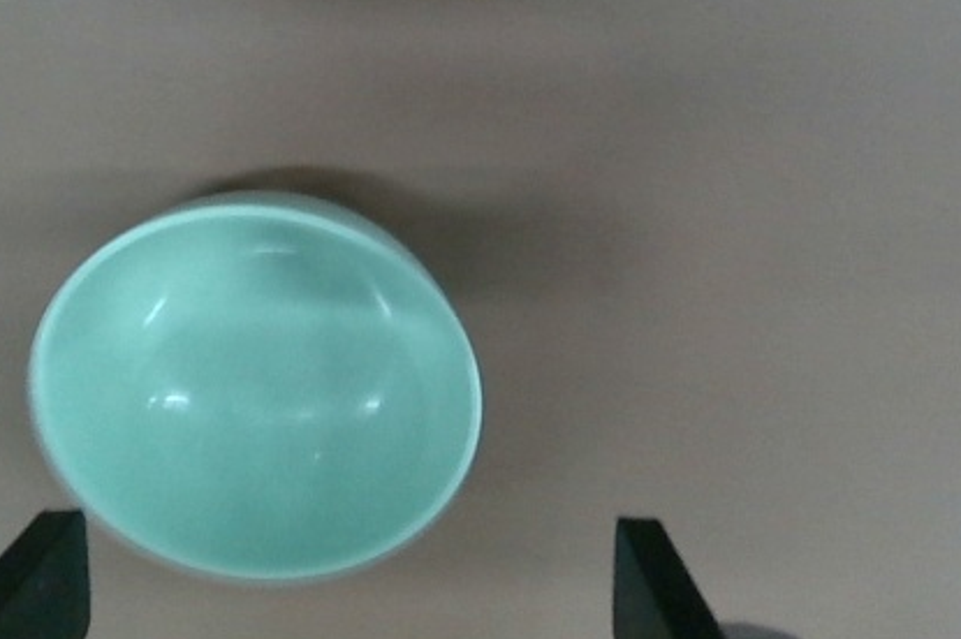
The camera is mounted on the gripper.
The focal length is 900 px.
How far would the fingers have to move in a straight line to touch the small pale mint-green bowl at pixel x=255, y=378?
a: 6.3 inches b: 10.4 inches
Answer:
a: 6.3 inches
